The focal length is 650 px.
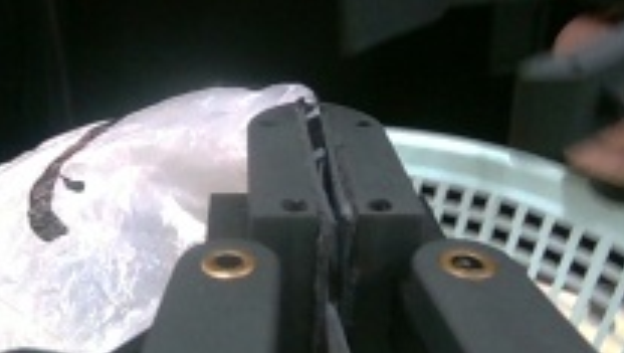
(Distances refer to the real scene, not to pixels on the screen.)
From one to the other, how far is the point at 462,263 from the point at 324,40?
1350 millimetres

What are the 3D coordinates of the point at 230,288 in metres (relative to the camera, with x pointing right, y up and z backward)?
(-0.009, -0.012, -0.069)

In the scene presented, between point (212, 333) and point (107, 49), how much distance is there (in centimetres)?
169.3

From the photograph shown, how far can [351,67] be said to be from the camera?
4.561ft

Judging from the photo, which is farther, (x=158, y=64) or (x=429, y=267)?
(x=158, y=64)

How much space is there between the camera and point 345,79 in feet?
4.623

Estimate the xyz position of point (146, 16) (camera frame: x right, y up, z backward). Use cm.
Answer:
(-41.0, 39.4, -155.3)

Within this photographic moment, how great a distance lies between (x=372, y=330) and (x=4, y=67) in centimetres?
156.1

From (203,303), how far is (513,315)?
0.031m

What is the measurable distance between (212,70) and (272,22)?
210mm

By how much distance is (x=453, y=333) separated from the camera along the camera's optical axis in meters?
0.067

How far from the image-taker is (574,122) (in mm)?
148

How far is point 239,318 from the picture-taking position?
0.065 m

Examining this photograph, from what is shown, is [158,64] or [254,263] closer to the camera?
[254,263]

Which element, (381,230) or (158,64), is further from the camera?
(158,64)

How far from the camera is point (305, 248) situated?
3.23 inches

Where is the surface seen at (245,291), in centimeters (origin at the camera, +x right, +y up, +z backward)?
(-0.7, -1.2, -6.9)

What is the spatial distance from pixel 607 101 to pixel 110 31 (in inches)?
63.65

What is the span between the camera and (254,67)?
1.492 meters

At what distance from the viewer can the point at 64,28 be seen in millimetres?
1525

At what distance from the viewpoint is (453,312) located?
69mm
